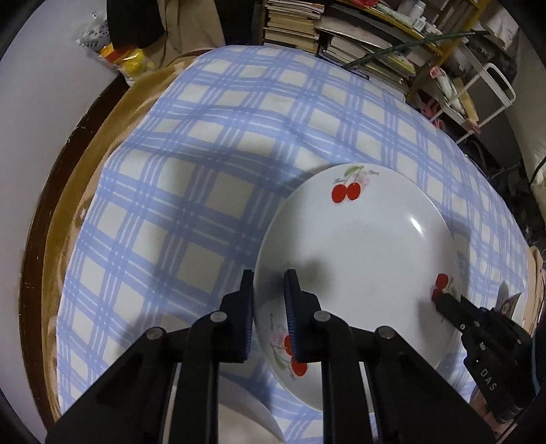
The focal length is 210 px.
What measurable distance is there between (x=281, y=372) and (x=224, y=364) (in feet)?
0.169

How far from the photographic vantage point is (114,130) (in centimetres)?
21.3

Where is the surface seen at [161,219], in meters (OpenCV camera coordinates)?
(-0.085, -0.002, 0.150)

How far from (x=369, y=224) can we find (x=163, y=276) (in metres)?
0.169

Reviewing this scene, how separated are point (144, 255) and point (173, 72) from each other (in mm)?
250

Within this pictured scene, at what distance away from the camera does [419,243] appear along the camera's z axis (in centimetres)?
15.8

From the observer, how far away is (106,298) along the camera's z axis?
5.28 inches

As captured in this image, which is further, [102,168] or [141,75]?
[141,75]

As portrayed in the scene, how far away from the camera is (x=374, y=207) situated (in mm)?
161

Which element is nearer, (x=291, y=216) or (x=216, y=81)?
(x=291, y=216)

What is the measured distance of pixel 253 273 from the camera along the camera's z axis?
0.375ft

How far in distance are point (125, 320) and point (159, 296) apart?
0.045 meters

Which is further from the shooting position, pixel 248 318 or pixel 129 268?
pixel 129 268

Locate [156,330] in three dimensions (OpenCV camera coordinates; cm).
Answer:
(-4.5, 4.2, 6.6)

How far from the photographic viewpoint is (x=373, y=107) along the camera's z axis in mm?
201

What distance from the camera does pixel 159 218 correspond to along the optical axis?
0.151 m

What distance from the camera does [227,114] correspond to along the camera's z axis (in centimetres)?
18.0

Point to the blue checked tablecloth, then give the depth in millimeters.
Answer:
(212,164), 161 millimeters
